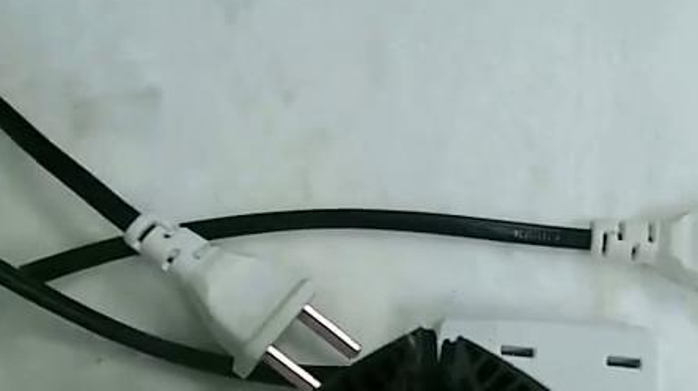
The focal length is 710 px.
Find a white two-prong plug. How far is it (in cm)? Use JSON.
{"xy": [249, 300], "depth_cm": 14.7}
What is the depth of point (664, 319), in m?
0.178
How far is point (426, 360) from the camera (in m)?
0.130
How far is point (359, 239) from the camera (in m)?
0.171
